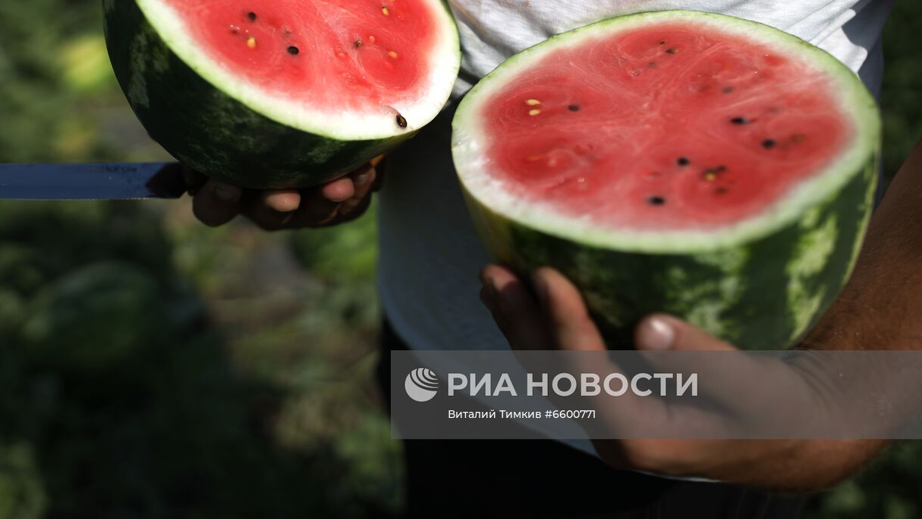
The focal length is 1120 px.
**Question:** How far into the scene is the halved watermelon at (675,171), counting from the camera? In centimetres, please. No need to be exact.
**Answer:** 59 cm

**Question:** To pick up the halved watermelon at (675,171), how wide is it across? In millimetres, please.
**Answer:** 220 mm

